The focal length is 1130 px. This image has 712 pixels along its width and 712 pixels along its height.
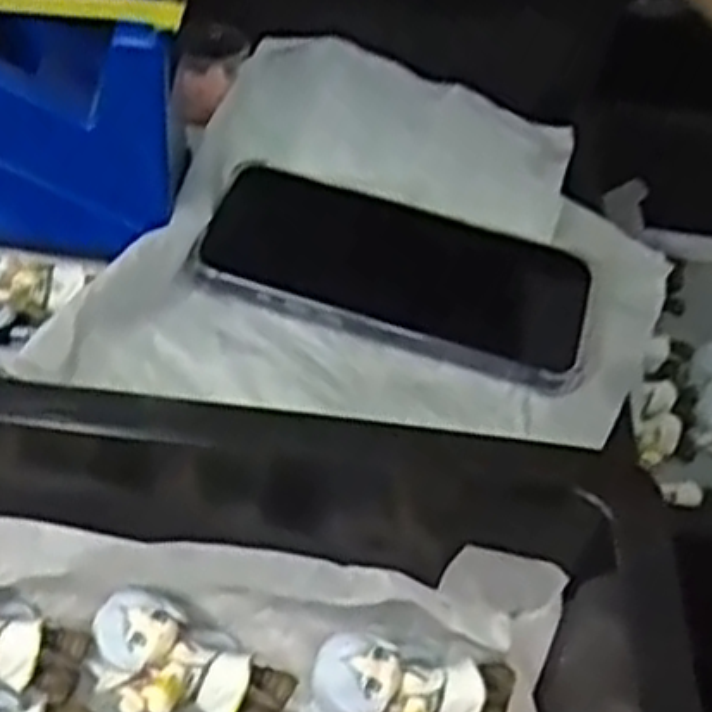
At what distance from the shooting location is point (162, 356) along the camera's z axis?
425 mm

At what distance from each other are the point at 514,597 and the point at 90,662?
13.2cm

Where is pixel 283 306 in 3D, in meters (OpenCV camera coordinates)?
(-0.030, -0.020, 0.464)

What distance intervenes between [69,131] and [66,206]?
0.106 feet

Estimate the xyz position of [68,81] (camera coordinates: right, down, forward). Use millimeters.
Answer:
(-114, -107, 445)

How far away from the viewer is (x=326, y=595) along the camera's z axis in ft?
1.095

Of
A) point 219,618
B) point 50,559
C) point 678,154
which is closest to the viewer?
point 50,559

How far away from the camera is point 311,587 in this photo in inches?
13.11

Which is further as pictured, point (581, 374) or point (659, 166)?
point (659, 166)

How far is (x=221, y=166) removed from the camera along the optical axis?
1.669ft

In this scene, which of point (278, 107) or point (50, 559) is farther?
point (278, 107)

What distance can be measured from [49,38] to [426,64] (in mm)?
191

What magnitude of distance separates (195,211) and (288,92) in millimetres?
113

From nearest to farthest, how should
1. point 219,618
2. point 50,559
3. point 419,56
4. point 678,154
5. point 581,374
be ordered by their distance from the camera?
point 50,559 → point 219,618 → point 581,374 → point 419,56 → point 678,154

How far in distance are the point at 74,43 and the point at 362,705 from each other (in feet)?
0.891

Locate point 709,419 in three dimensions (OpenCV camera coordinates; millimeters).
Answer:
(186, 36, 627)

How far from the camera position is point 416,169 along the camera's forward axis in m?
0.547

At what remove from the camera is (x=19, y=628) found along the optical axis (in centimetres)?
32.2

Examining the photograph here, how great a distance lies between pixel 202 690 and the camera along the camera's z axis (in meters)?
0.328

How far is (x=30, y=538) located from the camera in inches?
12.32

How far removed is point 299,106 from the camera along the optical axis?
55.7 centimetres

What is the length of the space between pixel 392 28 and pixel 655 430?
0.811ft
